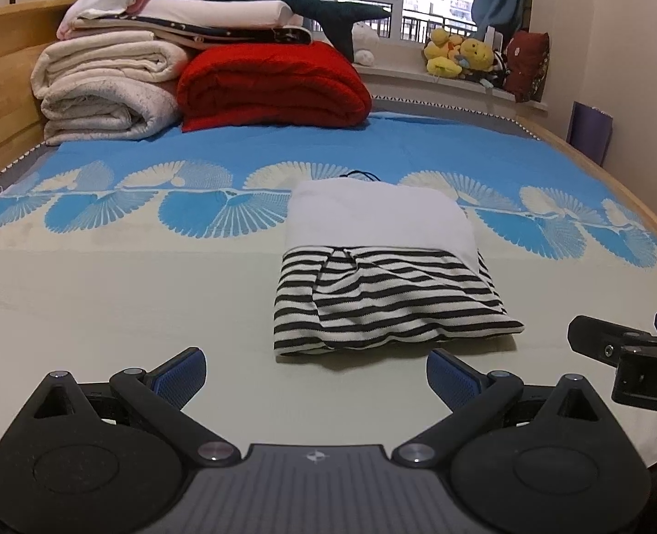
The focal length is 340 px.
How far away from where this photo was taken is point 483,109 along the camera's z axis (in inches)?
53.30

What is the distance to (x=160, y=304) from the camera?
0.383 meters

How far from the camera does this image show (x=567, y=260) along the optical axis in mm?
507

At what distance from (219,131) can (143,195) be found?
1.295 ft

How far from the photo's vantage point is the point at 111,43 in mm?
755

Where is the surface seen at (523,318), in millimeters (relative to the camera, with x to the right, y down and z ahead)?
(256, 67, 394)

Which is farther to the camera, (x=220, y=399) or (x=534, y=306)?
(x=534, y=306)

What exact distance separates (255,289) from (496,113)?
150.1 cm

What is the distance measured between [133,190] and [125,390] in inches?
26.61

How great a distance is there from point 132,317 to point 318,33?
3.630 feet

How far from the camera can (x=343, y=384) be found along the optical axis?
1.025 feet

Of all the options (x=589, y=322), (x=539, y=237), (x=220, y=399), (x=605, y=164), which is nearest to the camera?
(x=589, y=322)

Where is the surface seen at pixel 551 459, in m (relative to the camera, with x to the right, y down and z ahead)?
(0.045, 0.038, 0.049)

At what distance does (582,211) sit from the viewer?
677 mm

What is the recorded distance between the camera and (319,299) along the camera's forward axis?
0.333 meters

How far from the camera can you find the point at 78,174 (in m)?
0.687

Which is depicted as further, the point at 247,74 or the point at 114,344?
the point at 247,74
